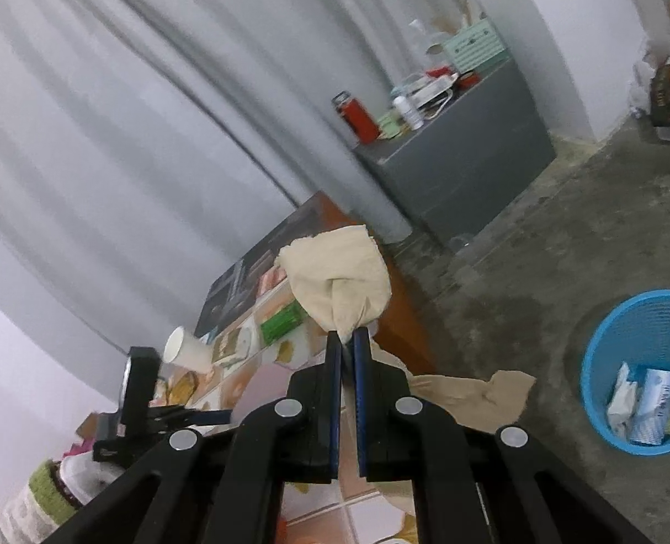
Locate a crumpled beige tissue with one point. <337, 281>
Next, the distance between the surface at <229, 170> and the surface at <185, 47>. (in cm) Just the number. 43.9
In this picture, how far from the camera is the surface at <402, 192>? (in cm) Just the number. 91.8
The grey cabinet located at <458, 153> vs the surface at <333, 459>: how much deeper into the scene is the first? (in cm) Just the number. 82.2
